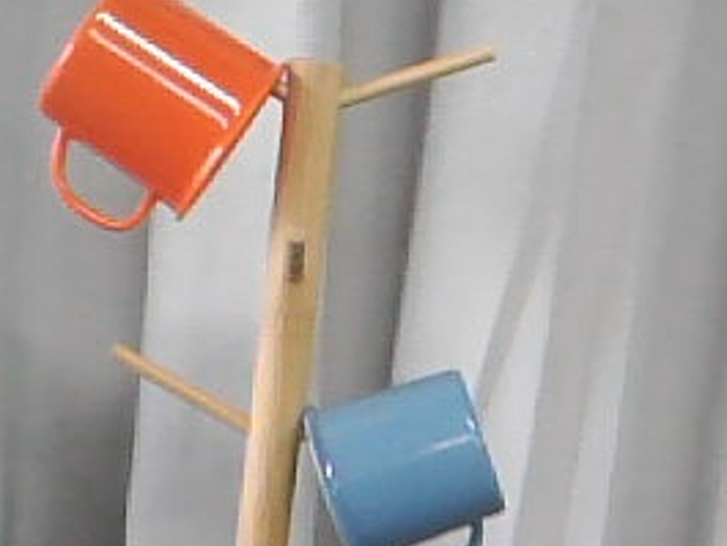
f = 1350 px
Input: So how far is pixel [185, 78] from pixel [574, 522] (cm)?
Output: 35 cm
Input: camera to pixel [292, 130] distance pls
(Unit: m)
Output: 0.52 m
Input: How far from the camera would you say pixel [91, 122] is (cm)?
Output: 51 cm
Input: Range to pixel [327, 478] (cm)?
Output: 53 cm
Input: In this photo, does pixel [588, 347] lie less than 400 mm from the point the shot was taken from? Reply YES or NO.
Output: NO
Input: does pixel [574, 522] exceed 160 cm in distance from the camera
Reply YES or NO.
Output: NO
